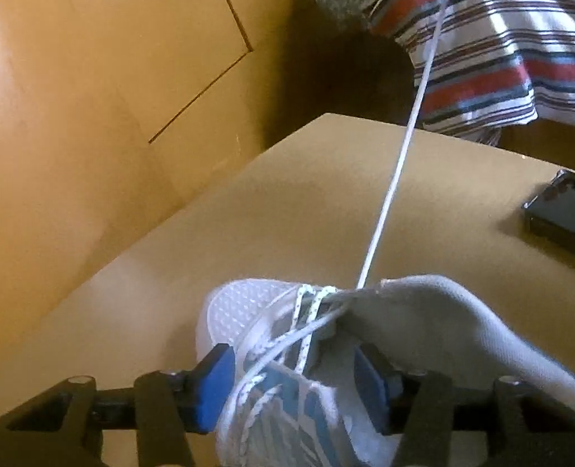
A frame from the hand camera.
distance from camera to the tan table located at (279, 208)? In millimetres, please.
442
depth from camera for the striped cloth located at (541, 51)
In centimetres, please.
47.3
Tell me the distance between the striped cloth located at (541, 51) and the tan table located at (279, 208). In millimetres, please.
441
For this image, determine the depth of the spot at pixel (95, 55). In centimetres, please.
49.0
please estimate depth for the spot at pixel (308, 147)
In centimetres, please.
52.5
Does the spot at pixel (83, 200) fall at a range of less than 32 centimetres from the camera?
No.
